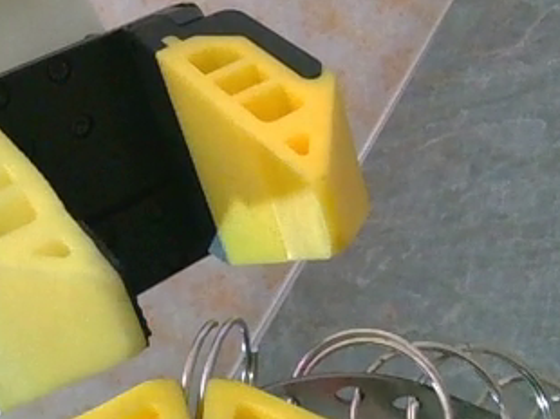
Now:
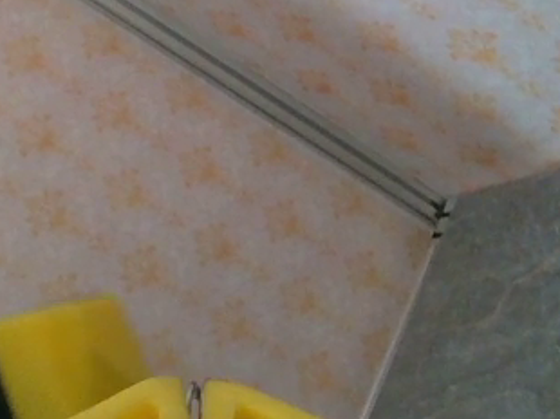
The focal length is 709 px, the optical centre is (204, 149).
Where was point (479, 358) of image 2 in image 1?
[497, 85]
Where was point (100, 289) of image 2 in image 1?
[114, 0]
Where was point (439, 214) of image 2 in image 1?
out of view
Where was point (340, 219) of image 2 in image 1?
out of view
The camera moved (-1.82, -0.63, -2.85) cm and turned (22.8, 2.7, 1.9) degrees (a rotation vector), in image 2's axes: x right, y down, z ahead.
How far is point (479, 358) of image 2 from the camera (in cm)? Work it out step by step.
Match in image 1: (497, 85)
Lens distortion: small
Corrected for the turn = (497, 85) rotated by (-22.8, -2.7, -1.9) degrees = (472, 363)
Disparity in x = 472 - 479 = -7 px, too small to triangulate
Depth by eye ≈ 64.2 cm
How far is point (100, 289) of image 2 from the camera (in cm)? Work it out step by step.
Match in image 1: (114, 0)
Lens distortion: small
Corrected for the turn = (114, 0) rotated by (-22.8, -2.7, -1.9) degrees = (79, 290)
Disparity in x = 79 - 100 = -21 px
Pixels from centre = 79 - 204 = -125 px
Depth = (focal length × move right - pixels from centre × move ahead) / disparity = (709 × (-1.82) - (-125) × (-2.85)) / (-21) = (-1290.38 - 356.25) / (-21) = -1646.63 / (-21) = 78.4 cm
